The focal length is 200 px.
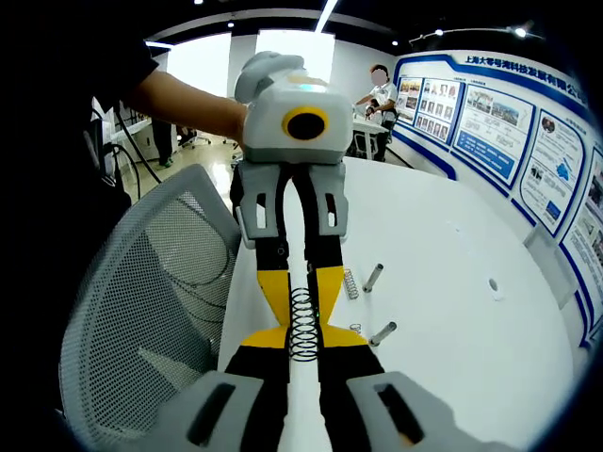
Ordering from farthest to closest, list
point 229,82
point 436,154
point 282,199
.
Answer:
1. point 229,82
2. point 436,154
3. point 282,199

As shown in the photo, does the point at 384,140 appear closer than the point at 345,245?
No

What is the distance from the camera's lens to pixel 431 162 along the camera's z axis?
2652 mm

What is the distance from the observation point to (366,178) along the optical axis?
2.156 ft

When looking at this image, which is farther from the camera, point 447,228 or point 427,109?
point 427,109

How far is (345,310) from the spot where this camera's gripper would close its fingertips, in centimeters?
17.0

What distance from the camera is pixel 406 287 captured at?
0.315 m

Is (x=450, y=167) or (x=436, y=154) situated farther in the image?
(x=436, y=154)

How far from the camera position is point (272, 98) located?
9.3 centimetres

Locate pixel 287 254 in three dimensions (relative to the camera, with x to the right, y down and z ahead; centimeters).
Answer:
(-1.2, 1.5, 13.7)

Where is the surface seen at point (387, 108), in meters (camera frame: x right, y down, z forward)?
(1.103, -1.661, 2.114)

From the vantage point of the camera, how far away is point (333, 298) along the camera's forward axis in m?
0.131

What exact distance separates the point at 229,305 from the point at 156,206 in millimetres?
177

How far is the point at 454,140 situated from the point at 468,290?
2.896 meters

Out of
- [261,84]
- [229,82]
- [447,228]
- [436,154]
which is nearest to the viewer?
[261,84]

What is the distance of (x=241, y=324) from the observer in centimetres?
24.1

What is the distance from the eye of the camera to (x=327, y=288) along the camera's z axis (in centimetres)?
13.2

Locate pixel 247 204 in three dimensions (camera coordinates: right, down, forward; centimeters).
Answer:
(-4.1, -2.0, 13.7)

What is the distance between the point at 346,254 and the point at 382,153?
258.8 cm

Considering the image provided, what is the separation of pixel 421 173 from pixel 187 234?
984mm

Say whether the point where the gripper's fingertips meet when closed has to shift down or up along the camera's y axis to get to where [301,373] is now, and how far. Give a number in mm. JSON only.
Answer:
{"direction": "down", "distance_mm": 110}

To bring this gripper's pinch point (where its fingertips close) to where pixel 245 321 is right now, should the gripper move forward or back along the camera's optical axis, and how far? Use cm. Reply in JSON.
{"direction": "forward", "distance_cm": 12.0}

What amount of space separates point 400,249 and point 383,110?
8.497ft

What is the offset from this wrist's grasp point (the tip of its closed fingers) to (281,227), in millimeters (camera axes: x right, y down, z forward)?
(-21, -66, 17)

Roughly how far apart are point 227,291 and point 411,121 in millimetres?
4232

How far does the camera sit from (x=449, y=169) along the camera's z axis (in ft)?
7.362

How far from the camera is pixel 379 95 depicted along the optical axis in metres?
2.200
